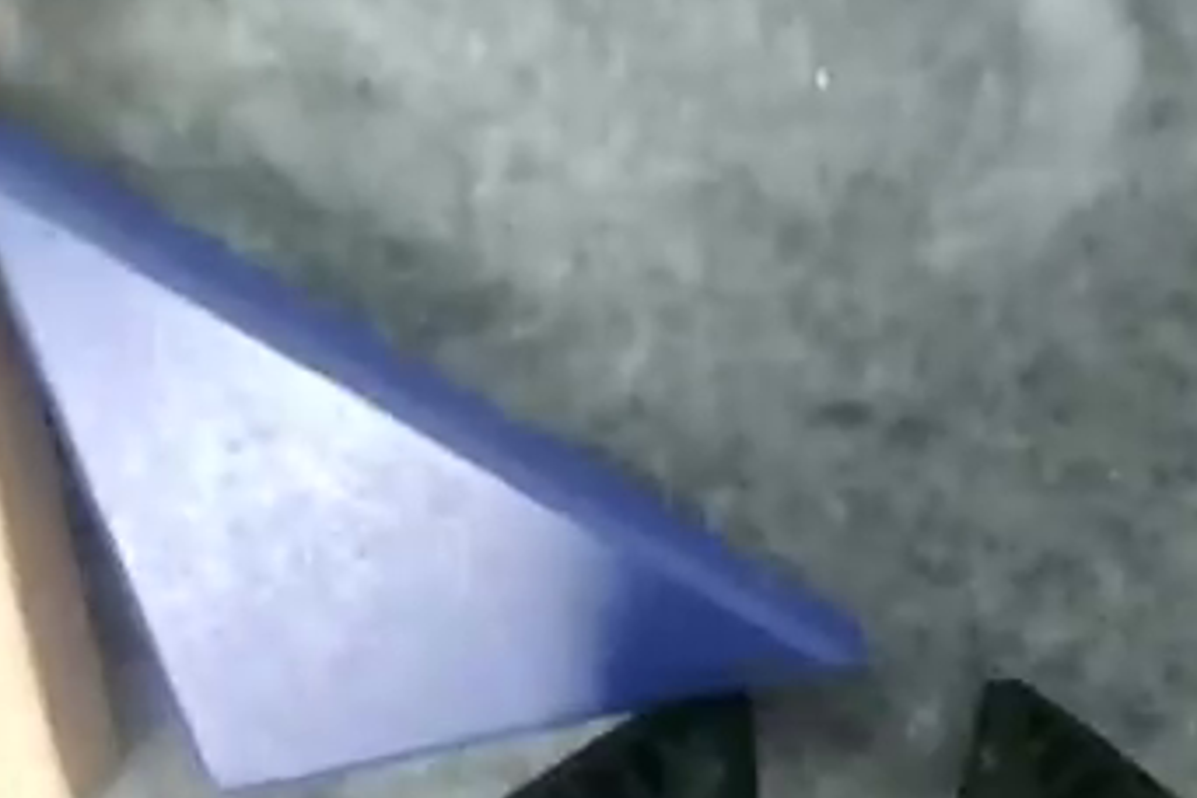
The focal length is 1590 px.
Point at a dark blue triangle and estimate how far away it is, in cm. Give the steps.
Location: (376, 568)
Opposite edges: (203, 754), (428, 367)
Apparent size = √((428 - 203)² + (754 - 367)²) = 448 px
Real size ≈ 3.1 cm
Depth = focal length × real size / apparent size = 1590 × 3.1 / 448 = 11.0 cm
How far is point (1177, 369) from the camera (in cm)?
11.4
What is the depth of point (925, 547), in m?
0.12
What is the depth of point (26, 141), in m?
0.11
